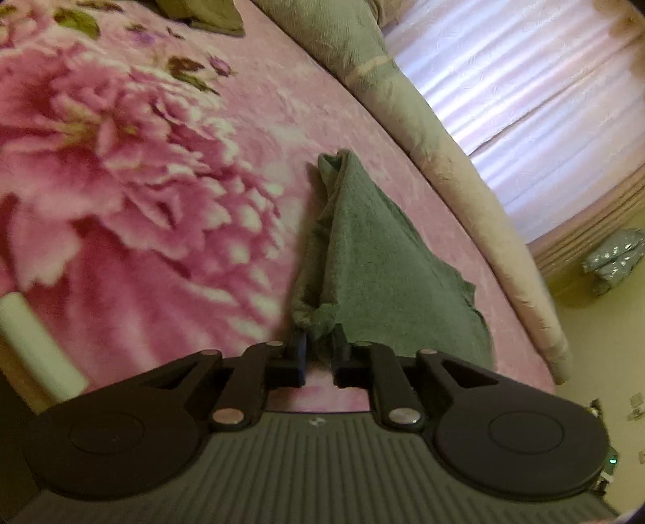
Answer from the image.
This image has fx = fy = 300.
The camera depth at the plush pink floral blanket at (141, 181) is 13.6 cm.
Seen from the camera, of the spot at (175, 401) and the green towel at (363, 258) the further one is the green towel at (363, 258).
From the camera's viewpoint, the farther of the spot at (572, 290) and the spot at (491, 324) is the spot at (572, 290).
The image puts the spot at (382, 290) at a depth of 20.6 cm.
